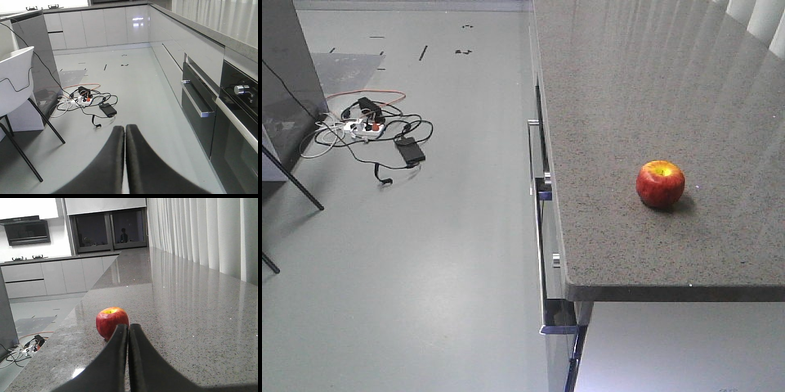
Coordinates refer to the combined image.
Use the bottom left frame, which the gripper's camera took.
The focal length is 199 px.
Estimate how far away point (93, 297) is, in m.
0.797
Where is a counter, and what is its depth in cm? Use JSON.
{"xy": [181, 319], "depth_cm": 50.3}
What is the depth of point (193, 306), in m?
0.580
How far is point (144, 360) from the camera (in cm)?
8.2
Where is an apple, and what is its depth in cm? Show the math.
Pixel: (110, 321)
Endpoints: (97, 331), (124, 310)
Span in the image = sqrt((124 - 97)**2 + (331 - 310)**2) = 34 px
True span ~ 7.1 cm
Depth = focal length * true span / span in the image = 199 * 7.1 / 34 = 41.6 cm
